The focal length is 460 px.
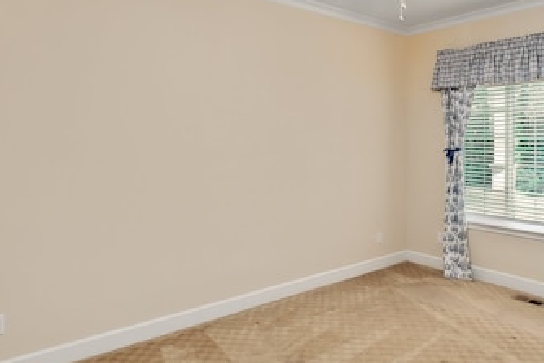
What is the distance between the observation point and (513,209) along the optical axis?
3.99m

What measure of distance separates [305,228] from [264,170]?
2.24 feet

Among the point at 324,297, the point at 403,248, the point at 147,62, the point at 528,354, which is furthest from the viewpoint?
the point at 403,248

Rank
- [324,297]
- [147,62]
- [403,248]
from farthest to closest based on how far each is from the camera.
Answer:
[403,248] → [324,297] → [147,62]

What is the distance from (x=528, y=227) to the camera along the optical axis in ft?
12.5

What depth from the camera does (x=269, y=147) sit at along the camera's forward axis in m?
3.91

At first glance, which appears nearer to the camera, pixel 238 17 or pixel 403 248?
pixel 238 17

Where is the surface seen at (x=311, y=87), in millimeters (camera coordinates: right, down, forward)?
(375, -854, 4124)

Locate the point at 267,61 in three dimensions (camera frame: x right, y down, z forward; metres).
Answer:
(-0.01, -1.00, 3.84)

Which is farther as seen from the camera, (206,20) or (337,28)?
(337,28)

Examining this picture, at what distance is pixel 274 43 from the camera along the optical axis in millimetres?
3859

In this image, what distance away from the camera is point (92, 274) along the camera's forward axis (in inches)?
126

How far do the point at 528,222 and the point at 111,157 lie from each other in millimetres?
3420

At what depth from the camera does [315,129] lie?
4180 millimetres

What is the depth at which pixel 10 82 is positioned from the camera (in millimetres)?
2864

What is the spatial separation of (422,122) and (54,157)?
3314 millimetres

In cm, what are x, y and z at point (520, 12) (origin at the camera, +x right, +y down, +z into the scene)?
(217, -149, 367)

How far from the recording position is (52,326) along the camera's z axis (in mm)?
3096

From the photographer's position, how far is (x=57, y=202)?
3.06 meters

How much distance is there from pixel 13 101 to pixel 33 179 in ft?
1.49

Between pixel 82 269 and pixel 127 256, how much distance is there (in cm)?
27

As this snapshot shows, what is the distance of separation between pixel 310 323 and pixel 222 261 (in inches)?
32.1
